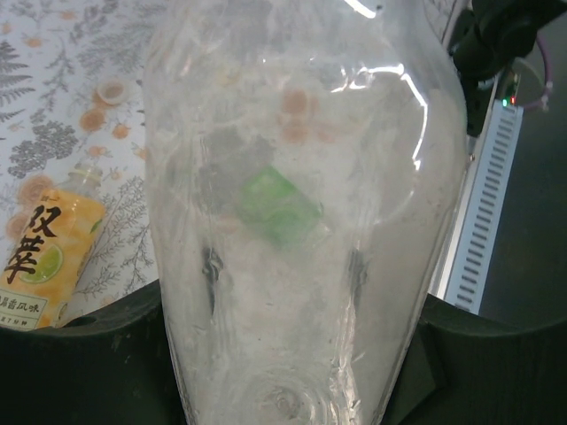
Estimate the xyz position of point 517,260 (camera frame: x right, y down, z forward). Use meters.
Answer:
(0.277, 0.055, 0.400)

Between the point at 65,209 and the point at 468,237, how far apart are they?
43.5 cm

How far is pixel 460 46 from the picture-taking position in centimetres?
43.8

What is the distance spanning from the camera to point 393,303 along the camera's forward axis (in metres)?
0.091

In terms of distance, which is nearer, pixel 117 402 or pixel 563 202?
pixel 117 402

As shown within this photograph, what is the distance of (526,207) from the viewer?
16.55 inches

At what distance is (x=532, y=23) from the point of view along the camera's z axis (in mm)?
350

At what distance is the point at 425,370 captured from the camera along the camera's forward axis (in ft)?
0.221

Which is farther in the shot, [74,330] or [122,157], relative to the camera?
[122,157]

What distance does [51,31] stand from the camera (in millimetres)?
457

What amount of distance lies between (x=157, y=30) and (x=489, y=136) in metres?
0.462

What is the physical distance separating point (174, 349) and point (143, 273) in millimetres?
307

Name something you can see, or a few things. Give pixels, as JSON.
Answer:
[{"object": "clear bottle", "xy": [301, 177]}]

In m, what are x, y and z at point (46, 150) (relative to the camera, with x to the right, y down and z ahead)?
(-0.278, -0.075, 0.409)

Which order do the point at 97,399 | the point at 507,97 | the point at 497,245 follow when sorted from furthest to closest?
the point at 507,97
the point at 497,245
the point at 97,399

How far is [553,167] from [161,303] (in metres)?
0.521

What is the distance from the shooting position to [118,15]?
1.541 feet

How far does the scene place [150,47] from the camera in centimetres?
45.6
